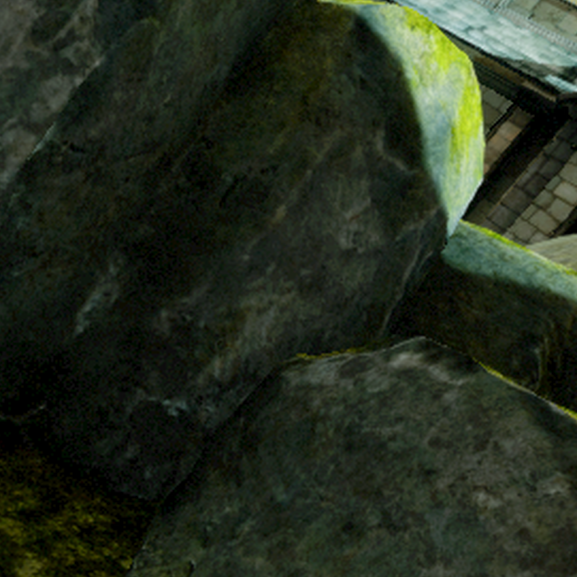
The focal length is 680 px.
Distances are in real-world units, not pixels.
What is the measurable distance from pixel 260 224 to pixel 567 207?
10330 millimetres

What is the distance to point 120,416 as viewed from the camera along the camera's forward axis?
1.94m

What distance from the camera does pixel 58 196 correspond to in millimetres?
1674

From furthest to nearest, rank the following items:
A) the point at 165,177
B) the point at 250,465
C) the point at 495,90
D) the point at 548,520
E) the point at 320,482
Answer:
the point at 495,90, the point at 165,177, the point at 250,465, the point at 320,482, the point at 548,520

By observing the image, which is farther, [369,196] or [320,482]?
[369,196]

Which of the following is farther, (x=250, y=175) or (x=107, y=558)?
(x=250, y=175)

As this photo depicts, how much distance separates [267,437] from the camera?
1.78m

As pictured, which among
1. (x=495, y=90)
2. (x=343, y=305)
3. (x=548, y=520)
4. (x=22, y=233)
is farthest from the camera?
(x=495, y=90)

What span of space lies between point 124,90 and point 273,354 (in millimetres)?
892

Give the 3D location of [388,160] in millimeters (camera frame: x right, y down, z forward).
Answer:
(294, -413, 2254)

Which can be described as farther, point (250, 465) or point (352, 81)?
point (352, 81)

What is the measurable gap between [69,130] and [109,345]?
0.66 metres

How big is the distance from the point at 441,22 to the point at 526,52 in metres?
1.71

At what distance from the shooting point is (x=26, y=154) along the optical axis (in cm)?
153

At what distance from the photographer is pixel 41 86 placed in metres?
1.52

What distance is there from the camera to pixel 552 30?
15171mm

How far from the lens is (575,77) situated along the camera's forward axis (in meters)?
14.2

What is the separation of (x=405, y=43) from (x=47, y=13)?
1.31 meters

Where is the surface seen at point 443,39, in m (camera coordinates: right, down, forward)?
(0.54, -0.92, 2.59)

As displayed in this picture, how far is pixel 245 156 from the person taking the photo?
209cm

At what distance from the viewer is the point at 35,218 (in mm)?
1640

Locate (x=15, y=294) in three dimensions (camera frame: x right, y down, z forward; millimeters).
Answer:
(-728, 18, 1713)

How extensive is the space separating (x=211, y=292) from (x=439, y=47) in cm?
128
